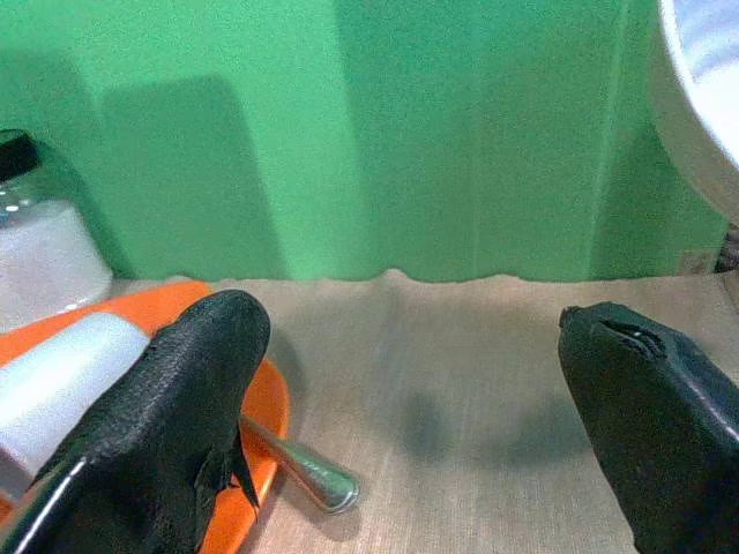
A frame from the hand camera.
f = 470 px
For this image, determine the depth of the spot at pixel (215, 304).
about 0.088 m
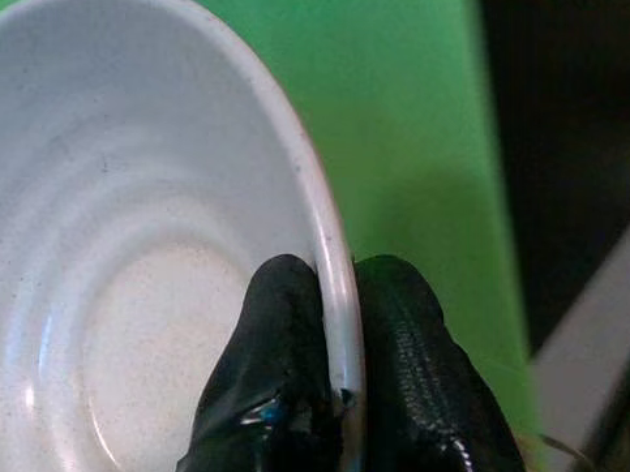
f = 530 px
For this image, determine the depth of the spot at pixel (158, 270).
about 0.140 m
